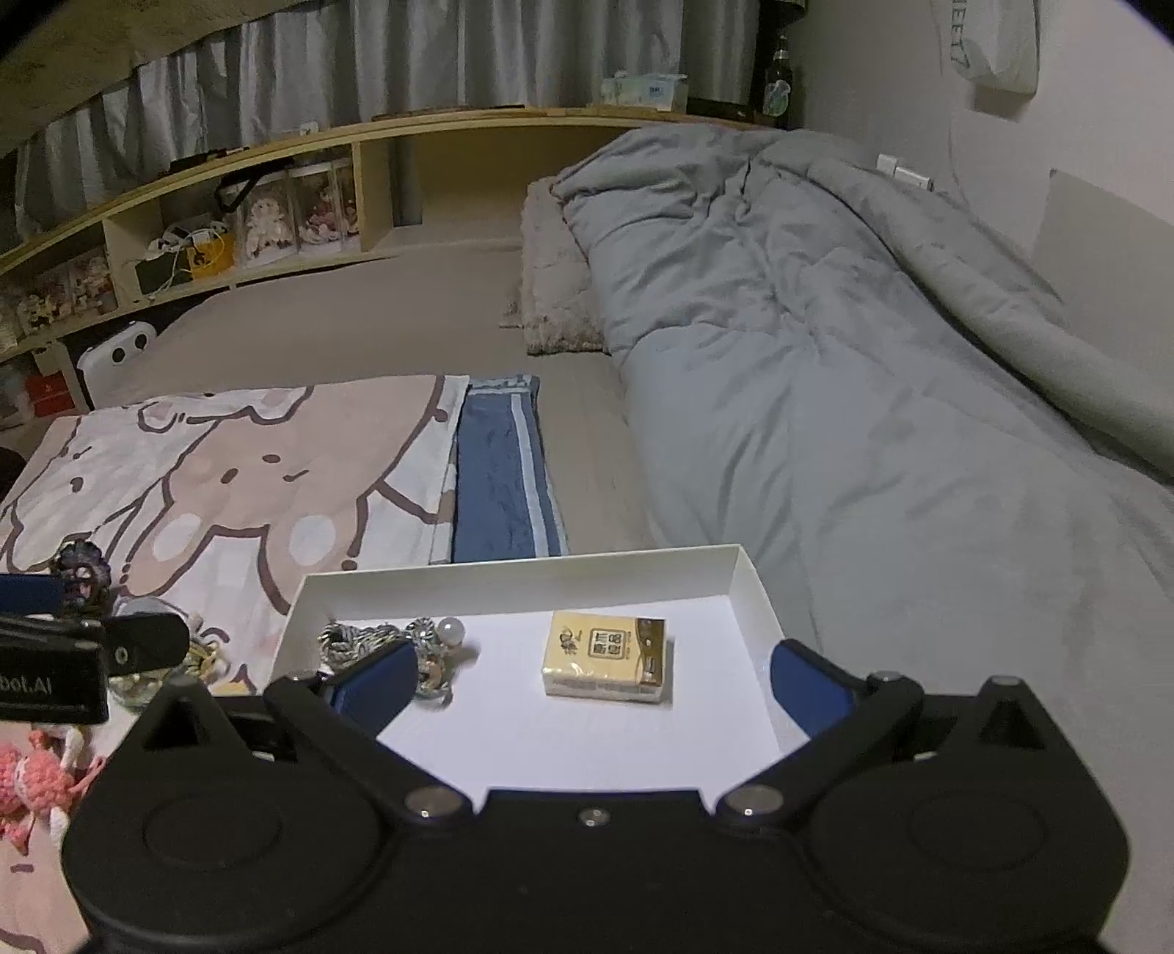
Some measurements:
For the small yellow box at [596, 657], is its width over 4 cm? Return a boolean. True
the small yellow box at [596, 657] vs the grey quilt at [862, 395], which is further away The grey quilt
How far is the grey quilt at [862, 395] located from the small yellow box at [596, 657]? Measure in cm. Approximately 28 cm
